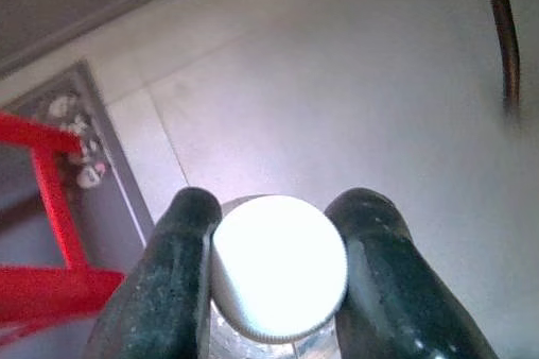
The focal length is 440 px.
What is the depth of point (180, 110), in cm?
77.4
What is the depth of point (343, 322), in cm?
7.8
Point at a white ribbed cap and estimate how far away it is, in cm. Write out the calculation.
Position in the image: (278, 252)
Edges: (279, 195), (279, 342)
Size in pixels = 342 - 195 = 147 px
Physical size ~ 2.8 cm
Distance from the camera = focal length * physical size / size in pixels = 440 * 2.8 / 147 = 8.4 cm
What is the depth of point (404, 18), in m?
0.78
